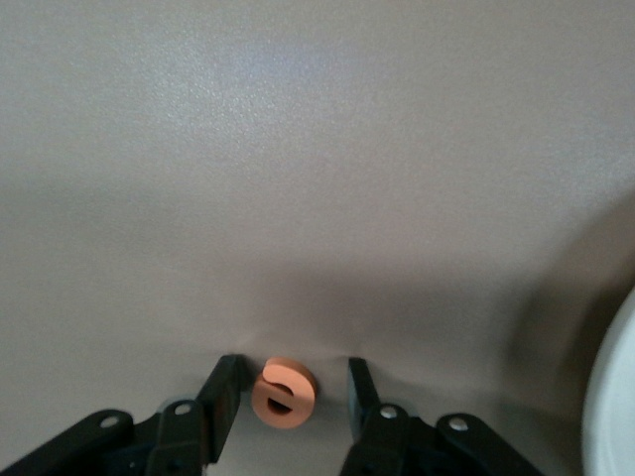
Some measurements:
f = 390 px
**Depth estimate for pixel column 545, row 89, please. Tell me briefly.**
Close to 13.9 cm.

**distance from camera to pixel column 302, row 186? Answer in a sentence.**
Pixel column 302, row 186 sits about 14.9 cm away.

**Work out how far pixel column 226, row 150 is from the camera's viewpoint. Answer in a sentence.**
Pixel column 226, row 150 sits about 15.0 cm away.

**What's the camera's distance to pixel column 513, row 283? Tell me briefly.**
Somewhere near 14.5 cm.

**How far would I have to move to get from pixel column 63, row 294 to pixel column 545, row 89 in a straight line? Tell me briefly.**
About 20.7 cm, straight-line.

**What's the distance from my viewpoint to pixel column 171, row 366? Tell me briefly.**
Around 16.0 cm.

